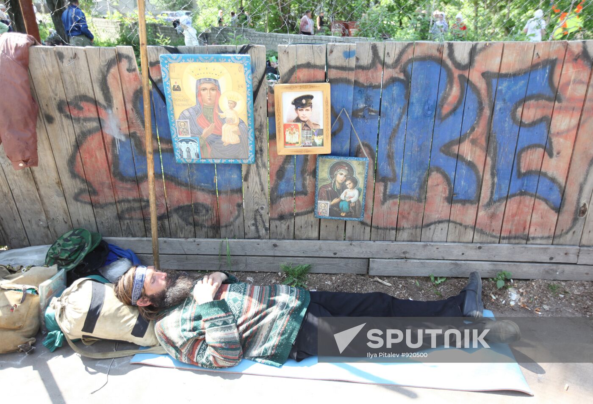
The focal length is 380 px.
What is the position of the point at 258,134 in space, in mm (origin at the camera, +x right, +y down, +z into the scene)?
(-297, -532, 3010)

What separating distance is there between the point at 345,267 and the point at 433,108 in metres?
1.53

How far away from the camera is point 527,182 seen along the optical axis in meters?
3.04

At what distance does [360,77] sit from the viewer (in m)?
2.82

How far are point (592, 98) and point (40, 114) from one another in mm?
4191

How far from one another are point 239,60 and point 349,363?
7.42 feet

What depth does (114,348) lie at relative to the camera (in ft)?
9.06

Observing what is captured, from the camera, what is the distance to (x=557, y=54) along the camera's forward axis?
8.79 feet

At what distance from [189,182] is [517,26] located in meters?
5.05

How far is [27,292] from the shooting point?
2.84 meters

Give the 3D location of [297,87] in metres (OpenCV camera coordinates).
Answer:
(0.01, -0.84, 2.80)

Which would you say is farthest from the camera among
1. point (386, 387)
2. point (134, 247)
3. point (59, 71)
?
point (134, 247)

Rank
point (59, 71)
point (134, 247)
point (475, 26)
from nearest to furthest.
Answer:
point (59, 71), point (134, 247), point (475, 26)

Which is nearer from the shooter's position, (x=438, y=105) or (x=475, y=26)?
(x=438, y=105)

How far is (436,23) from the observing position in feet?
12.0

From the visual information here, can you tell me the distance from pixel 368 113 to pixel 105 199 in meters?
2.34

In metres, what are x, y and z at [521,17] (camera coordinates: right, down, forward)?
(3.19, -2.62, 5.44)

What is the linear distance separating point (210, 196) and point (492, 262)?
2.48 metres

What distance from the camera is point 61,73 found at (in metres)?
2.93

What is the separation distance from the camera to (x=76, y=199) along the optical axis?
3348 mm

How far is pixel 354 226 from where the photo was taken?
3287 mm

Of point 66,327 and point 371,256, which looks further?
point 371,256

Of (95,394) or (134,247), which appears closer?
(95,394)
